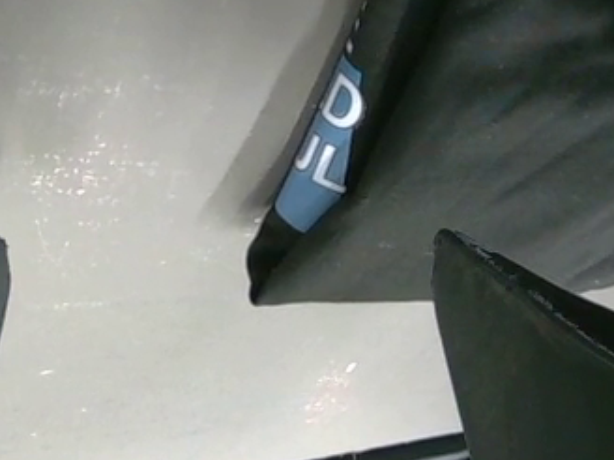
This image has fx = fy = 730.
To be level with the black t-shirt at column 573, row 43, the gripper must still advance 3 centimeters.
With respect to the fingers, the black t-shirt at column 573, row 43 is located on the right.
